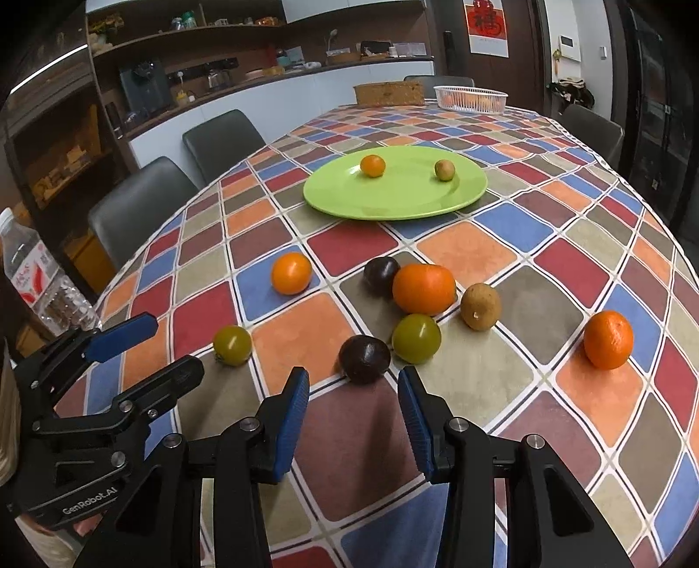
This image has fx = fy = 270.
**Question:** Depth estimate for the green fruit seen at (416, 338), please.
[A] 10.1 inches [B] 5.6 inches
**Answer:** B

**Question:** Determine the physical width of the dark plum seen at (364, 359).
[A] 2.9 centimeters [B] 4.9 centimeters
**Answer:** A

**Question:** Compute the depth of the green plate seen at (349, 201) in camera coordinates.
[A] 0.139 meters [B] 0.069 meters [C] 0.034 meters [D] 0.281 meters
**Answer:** D

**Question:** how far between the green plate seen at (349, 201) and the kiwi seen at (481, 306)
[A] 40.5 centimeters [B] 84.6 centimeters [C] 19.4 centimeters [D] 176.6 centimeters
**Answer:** C

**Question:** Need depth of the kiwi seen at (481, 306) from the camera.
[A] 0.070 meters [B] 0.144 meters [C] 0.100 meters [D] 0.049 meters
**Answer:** B

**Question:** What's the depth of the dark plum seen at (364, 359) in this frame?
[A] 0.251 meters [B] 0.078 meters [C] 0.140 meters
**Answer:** C

